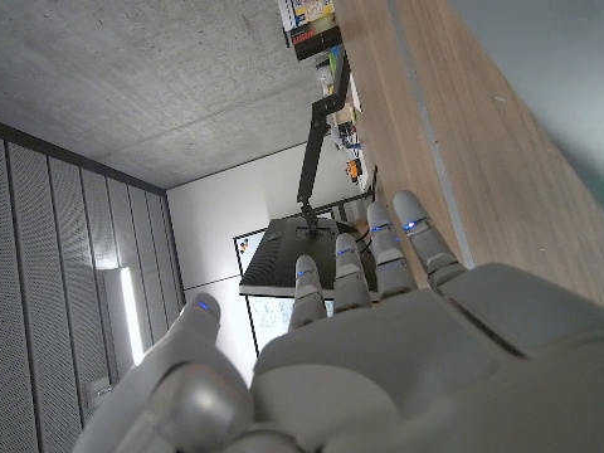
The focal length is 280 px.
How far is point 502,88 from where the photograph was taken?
0.549ft

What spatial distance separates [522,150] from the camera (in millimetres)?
162

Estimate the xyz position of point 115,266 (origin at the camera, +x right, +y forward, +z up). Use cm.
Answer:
(-123.1, 175.5, -24.1)

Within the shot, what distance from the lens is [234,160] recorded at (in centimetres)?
236.4

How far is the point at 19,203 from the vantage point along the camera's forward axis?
1.295 m

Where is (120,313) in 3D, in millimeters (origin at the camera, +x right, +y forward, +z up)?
(-1110, 1616, -491)

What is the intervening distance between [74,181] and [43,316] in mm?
762

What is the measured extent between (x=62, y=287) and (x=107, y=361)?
1.527 feet

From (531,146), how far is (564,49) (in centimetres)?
5.9

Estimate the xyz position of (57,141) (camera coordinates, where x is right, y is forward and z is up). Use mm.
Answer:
(-1398, 1535, 443)

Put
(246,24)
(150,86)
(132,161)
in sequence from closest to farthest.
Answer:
(246,24) → (150,86) → (132,161)

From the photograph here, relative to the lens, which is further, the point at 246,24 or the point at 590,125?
the point at 246,24

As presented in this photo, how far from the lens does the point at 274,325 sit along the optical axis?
197.5 cm

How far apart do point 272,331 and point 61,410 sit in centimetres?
119.5

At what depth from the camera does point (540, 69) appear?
118mm

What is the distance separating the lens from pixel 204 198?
245.3cm

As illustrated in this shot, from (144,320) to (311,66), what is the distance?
1829 mm

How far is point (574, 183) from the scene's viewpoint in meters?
0.134

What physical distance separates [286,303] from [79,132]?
1574mm

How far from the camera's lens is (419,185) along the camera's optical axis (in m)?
0.338

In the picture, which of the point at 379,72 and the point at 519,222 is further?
the point at 379,72

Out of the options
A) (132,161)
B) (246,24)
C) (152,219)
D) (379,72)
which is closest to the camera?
(379,72)

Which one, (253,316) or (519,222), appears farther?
(253,316)
